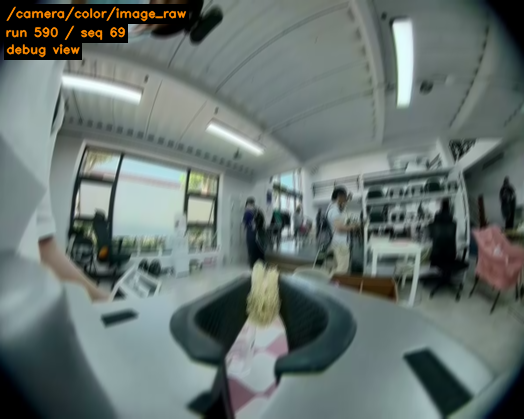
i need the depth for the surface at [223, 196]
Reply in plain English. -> Looks like 375 cm.
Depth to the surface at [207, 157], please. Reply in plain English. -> I'd estimate 333 cm.
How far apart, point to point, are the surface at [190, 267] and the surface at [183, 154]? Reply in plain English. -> roughly 267 cm
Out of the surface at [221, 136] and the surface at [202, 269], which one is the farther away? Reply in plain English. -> That would be the surface at [202, 269].
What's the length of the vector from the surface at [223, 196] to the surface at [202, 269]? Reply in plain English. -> roughly 201 cm
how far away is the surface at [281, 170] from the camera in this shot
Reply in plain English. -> I'd say 378 cm.
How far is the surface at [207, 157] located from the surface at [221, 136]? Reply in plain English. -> It's about 101 cm.
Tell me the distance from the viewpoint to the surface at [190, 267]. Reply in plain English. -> 272 cm or so.
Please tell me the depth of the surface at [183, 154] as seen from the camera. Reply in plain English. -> The depth is 285 cm.
